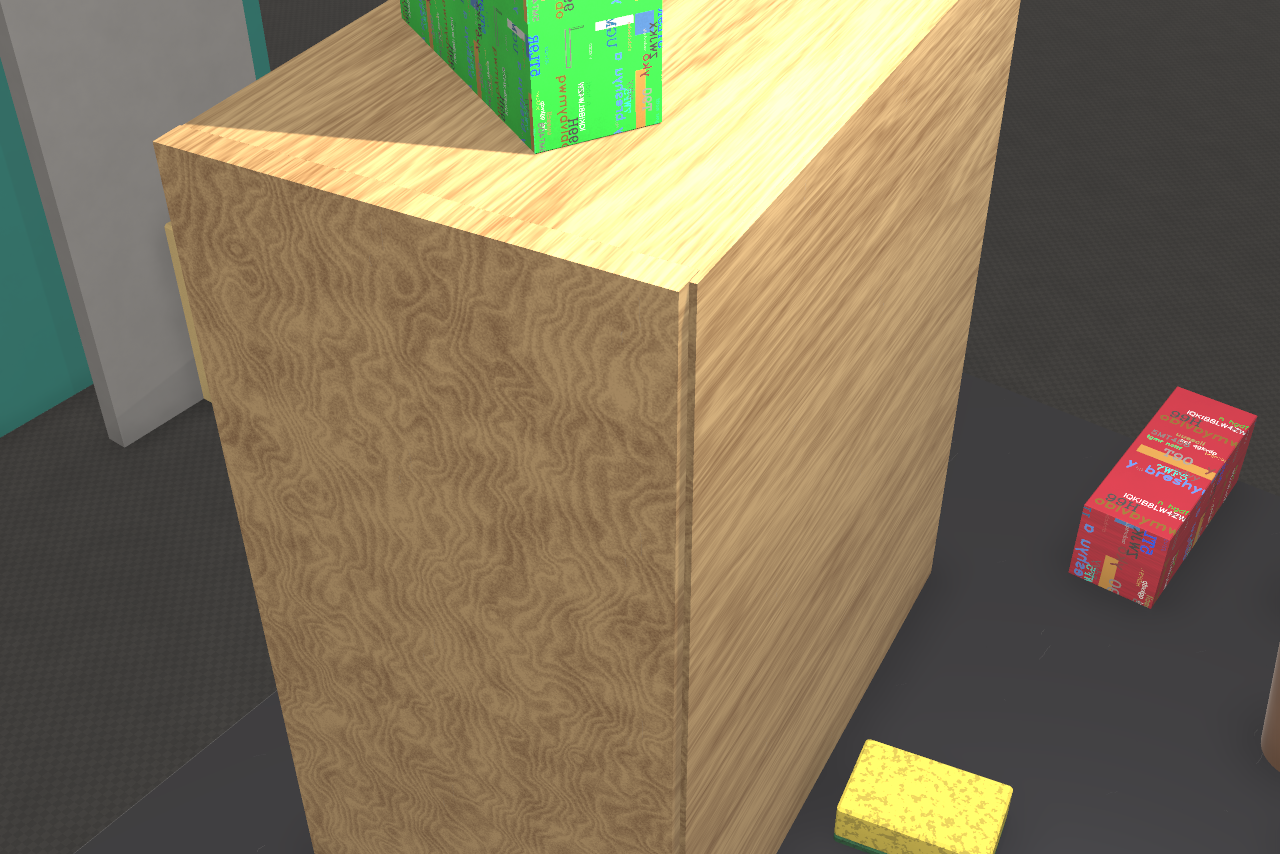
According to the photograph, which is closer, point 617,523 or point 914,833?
point 617,523

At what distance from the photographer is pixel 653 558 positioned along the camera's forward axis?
2.214ft

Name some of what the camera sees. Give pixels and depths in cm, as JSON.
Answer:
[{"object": "box", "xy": [1161, 496], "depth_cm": 118.2}]

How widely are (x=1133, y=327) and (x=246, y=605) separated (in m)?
1.513

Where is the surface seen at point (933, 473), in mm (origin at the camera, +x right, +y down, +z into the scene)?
(215, 34, 1113)

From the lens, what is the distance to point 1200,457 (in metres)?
1.219

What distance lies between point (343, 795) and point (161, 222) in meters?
1.468

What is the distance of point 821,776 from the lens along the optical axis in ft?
3.485

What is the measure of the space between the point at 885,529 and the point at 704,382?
0.429m

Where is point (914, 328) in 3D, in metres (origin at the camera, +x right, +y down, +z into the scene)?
(0.168, -0.060, 0.927)

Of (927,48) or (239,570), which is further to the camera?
(239,570)

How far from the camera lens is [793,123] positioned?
69.1 centimetres

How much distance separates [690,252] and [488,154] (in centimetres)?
12.0

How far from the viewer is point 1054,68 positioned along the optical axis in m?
3.347

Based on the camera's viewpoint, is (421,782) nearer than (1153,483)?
Yes

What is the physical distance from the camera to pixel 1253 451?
2.299 meters

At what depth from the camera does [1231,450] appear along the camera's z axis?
4.021ft

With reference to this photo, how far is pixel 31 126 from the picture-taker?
1.986 meters
